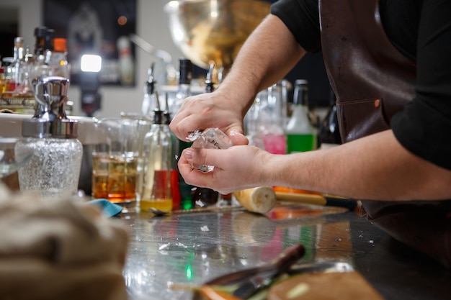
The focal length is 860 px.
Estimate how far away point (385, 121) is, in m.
1.253
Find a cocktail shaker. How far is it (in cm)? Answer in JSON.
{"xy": [50, 142], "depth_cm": 140.3}
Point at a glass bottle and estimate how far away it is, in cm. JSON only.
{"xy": [183, 143], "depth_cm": 176.1}
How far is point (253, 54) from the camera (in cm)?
151.9
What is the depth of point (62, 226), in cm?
88.7
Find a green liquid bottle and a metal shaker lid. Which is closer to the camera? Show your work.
Green liquid bottle: at (300, 121), depth ≈ 213.8 cm
Metal shaker lid: at (50, 111), depth ≈ 138.8 cm
Compare the depths: 138.8 < 213.8
Answer: metal shaker lid
